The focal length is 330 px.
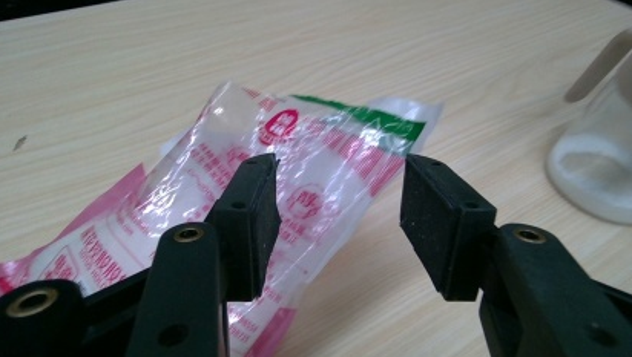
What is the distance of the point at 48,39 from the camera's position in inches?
13.72

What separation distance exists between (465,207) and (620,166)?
7.61 inches

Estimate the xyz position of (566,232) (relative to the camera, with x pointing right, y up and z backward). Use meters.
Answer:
(0.169, -0.036, -0.220)

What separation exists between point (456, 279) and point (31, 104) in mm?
354

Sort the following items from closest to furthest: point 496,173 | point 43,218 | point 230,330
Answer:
point 230,330 → point 43,218 → point 496,173

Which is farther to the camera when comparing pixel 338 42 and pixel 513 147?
pixel 338 42

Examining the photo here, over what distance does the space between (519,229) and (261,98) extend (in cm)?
16.8

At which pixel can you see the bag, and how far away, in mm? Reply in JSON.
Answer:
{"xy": [301, 173], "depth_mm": 178}

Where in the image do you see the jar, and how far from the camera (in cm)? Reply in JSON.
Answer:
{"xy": [599, 158], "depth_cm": 20.6}

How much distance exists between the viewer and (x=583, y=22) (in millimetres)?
409

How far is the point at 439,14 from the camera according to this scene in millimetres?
408

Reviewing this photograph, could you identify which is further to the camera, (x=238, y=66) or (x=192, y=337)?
(x=238, y=66)

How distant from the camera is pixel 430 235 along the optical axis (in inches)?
3.43

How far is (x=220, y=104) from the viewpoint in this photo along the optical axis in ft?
0.620

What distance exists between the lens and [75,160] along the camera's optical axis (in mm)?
248

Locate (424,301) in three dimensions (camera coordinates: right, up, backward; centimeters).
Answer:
(6.2, -7.0, -19.0)

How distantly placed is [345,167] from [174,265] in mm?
119

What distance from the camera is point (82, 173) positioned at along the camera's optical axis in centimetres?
24.0

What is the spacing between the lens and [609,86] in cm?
20.1
